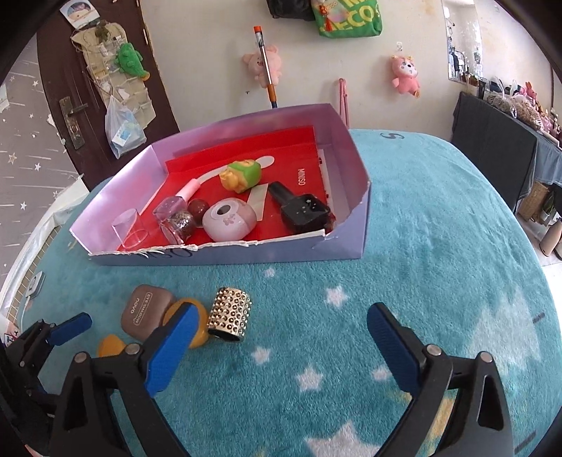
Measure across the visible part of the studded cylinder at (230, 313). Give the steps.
True span ~ 2.4 cm
Edges: (210, 309), (248, 318)
Apparent span = sqrt((248 - 210)**2 + (318 - 309)**2) = 39 px
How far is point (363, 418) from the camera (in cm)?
8.3
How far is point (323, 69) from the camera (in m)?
0.835
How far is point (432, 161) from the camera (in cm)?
23.3
